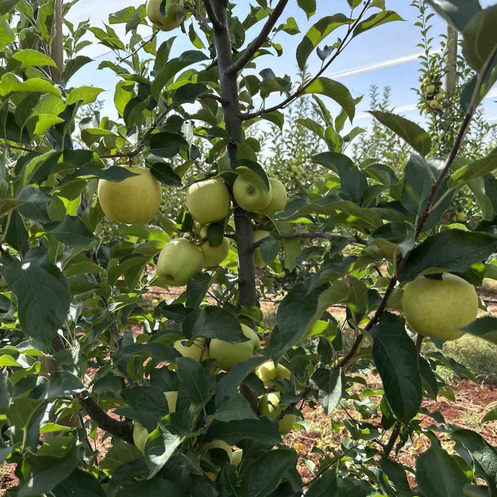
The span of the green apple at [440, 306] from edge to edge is 75 millimetres.
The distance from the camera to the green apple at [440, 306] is 627 millimetres.
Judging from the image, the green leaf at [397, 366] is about 108 millimetres long.
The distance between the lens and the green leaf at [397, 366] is 615 millimetres.
